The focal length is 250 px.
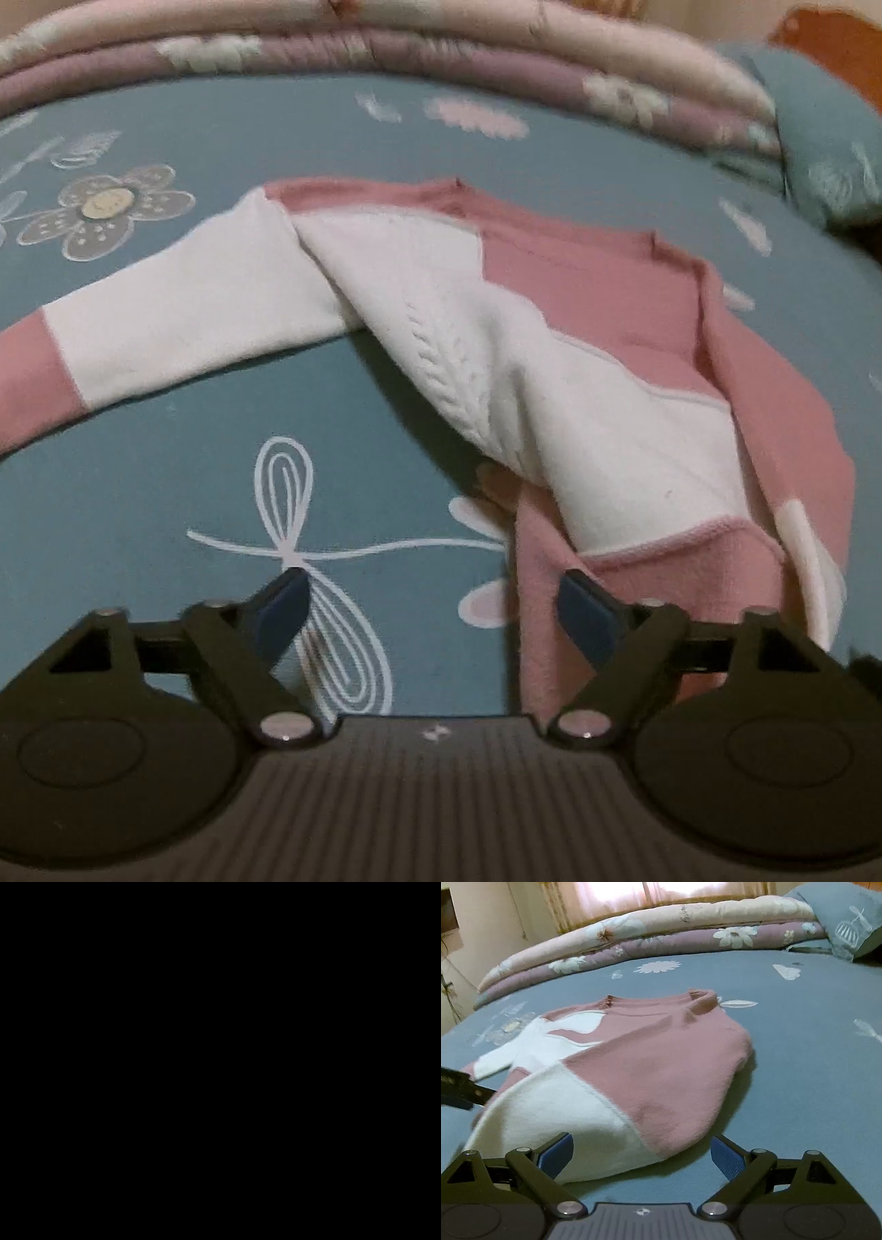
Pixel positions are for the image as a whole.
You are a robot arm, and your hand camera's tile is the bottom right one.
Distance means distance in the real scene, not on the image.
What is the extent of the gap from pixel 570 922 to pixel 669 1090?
8.903ft

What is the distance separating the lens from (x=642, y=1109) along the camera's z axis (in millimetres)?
185

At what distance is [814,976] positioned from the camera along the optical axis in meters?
0.511

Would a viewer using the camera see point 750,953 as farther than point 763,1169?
Yes

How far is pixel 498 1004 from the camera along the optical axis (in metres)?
0.940

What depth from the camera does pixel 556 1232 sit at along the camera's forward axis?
0.138ft

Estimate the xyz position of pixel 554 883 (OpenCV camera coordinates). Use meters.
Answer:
(-1.066, -1.918, 1.923)

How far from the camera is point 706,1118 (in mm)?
196

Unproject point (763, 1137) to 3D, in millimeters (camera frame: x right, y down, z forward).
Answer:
(92, 66, 198)

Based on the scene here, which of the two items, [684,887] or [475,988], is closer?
[475,988]

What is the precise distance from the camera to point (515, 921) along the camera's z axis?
1979 millimetres

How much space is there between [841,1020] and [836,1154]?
276 millimetres

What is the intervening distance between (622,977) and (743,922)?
0.518 m

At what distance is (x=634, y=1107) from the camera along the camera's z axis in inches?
7.20

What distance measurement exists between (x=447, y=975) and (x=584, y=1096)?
205.1 cm

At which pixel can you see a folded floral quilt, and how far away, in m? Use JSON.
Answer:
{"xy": [651, 939], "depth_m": 0.884}

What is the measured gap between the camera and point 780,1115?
21.3 centimetres

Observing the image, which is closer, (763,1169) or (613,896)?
(763,1169)

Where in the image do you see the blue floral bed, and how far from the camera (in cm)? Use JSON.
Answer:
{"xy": [815, 1084], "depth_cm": 23.6}

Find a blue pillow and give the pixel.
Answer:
(862, 920)
